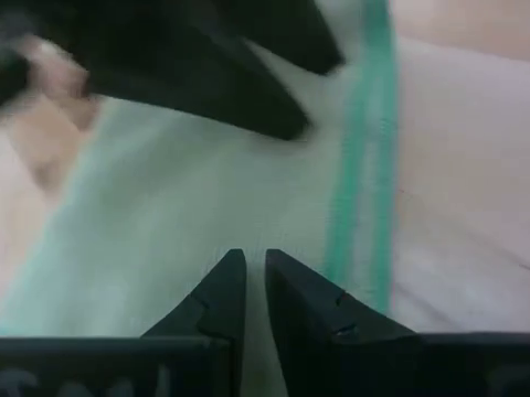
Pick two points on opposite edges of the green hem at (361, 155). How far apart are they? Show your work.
Real span ≈ 2.0 cm
Edges: (341, 155), (396, 157)
Apparent span = √((396 - 341)² + (157 - 155)²) = 55 px
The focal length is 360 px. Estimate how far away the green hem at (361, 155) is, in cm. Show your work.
Depth = focal length · real span / apparent span = 360 · 2.0 / 55 = 13.1 cm
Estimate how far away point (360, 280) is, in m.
0.11
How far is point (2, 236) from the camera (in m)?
0.22
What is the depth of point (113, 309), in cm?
15.4
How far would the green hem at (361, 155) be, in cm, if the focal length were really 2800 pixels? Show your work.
Depth = focal length · real span / apparent span = 2800 · 2.0 / 55 = 101.8 cm
